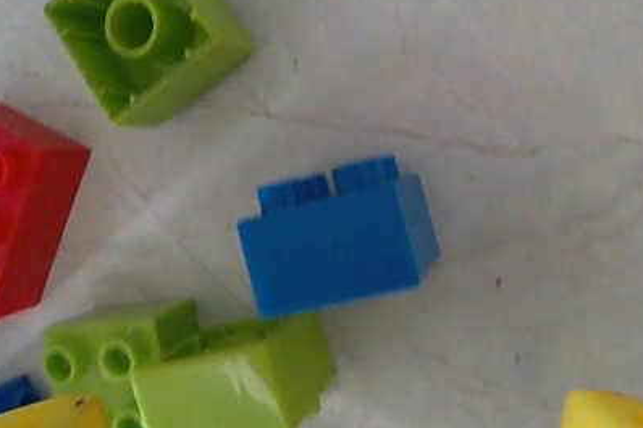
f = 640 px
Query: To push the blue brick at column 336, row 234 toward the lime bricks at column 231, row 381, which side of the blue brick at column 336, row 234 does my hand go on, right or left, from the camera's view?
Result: right
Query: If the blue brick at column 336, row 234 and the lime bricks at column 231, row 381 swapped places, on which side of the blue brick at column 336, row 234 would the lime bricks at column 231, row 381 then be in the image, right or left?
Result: right
